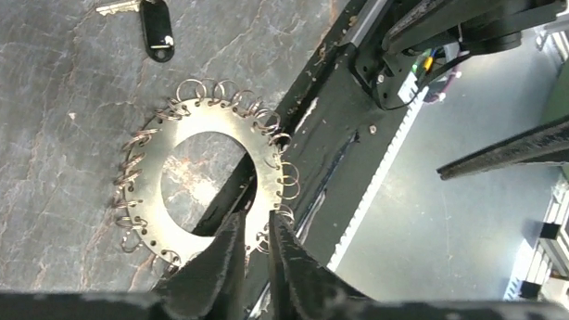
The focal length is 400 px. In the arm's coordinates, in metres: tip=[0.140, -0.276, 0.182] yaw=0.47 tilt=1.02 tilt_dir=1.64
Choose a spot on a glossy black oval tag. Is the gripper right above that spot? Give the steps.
Glossy black oval tag: at (155, 15)
Spot straight below the gripper: (131, 198)
Offset right in the image ≈ 0.014 m
Offset up in the image ≈ 0.136 m
Image right, in the arm's axes = (cos(yaw), sin(yaw)) = (cos(0.47), sin(0.47)) = (0.892, 0.453)
Image up, in the arm's axes = (-sin(yaw), cos(yaw)) = (-0.453, 0.892)
Move = offset right · image right + offset up · image up = 0.014 · (0.892, 0.453) + 0.136 · (-0.453, 0.892) = (-0.049, 0.128) m
Goal = tip + move = (0.140, -0.276) + (-0.049, 0.128) = (0.091, -0.148) m
Length of the move = √((-0.049)² + 0.128²) = 0.137 m
Lined up (within 0.02 m)? 0.137 ≥ 0.02, so no
